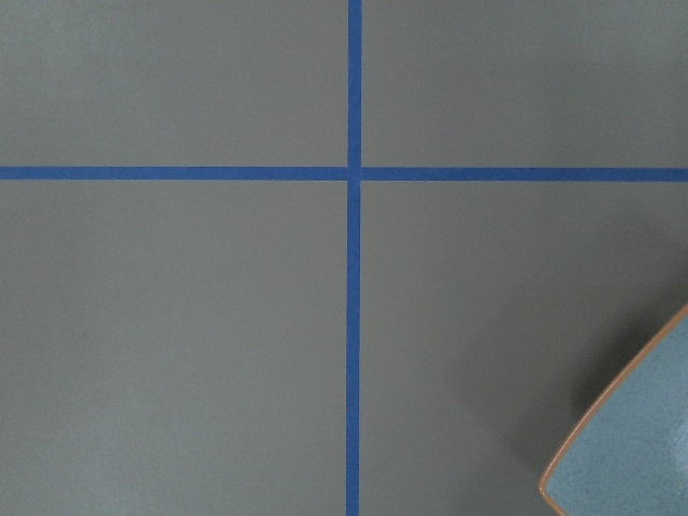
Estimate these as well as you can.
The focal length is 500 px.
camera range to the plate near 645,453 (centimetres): 33
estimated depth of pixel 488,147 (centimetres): 37
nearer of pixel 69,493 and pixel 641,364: pixel 641,364
